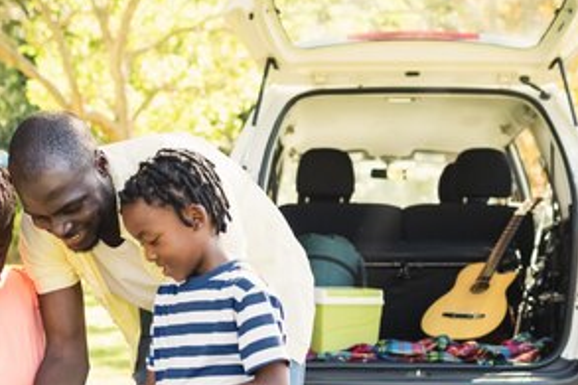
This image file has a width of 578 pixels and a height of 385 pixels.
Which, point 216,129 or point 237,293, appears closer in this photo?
point 237,293

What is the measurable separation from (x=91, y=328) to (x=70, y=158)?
7861 millimetres

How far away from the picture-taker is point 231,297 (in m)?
2.19

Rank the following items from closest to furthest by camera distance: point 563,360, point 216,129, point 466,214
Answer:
1. point 563,360
2. point 466,214
3. point 216,129

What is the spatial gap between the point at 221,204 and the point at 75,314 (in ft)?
1.77

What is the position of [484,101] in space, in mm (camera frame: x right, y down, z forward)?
(1055, -487, 5326)

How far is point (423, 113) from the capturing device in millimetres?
5727

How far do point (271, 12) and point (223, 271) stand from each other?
2.14 m

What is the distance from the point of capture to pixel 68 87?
1480 cm

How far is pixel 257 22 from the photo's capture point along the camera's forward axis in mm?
4180

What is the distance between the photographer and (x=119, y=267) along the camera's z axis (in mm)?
2526

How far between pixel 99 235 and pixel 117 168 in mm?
179

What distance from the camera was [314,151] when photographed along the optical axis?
18.6 ft

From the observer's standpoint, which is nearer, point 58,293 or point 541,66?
point 58,293

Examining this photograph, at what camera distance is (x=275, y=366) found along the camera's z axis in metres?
2.14

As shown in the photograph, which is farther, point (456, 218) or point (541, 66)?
point (456, 218)

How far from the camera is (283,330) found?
2301 millimetres

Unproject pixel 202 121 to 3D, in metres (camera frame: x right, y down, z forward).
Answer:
(-1.26, -1.02, 14.25)

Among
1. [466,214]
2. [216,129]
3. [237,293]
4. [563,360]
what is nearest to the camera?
[237,293]

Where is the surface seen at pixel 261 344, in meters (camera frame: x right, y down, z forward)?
(-0.06, 0.34, 2.14)

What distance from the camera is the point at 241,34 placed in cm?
437

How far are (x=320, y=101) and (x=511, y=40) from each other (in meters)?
1.36

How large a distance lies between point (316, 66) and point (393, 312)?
5.38 feet
